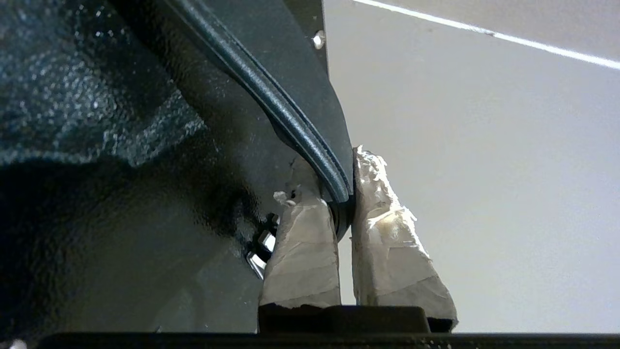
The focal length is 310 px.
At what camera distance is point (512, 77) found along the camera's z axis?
1.224 ft

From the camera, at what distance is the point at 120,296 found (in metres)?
0.101

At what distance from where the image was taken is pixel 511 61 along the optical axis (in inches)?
14.85

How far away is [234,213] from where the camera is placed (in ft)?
0.456

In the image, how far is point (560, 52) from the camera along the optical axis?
36.4cm

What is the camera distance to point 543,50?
37.2 cm

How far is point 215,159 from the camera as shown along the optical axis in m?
0.122

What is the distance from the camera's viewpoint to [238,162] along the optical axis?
134 millimetres
